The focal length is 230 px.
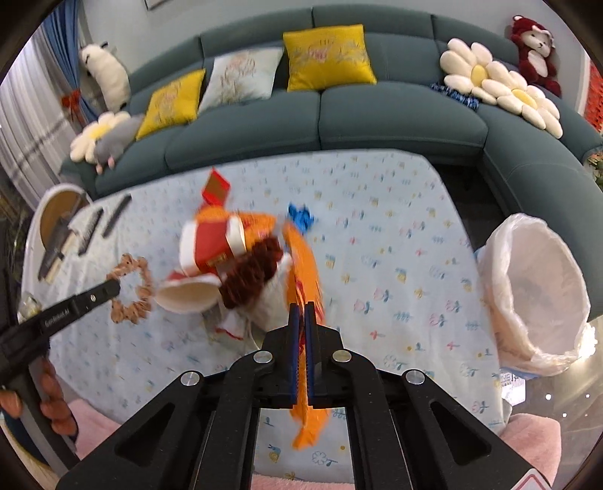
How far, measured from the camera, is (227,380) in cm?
6.5

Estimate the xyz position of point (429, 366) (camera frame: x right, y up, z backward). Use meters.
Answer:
(0.144, -0.128, -0.214)

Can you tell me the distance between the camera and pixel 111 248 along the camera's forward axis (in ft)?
1.41

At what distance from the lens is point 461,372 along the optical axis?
0.20 meters

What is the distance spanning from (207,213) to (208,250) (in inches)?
4.45

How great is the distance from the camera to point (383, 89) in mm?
788

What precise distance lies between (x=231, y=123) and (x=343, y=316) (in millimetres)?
901

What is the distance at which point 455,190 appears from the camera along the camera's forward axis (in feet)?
3.09

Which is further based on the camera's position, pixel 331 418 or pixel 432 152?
pixel 432 152

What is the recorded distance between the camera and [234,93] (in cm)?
89.9

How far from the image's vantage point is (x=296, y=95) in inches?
34.76

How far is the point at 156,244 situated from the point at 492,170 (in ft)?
3.51

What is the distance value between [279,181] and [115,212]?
50.1 centimetres

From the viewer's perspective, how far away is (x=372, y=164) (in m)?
0.43

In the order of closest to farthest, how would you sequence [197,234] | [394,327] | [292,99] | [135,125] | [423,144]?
[394,327]
[197,234]
[423,144]
[292,99]
[135,125]

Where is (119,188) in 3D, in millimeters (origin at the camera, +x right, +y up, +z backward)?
(-1019, 361, -965)

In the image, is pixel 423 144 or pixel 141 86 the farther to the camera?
pixel 141 86
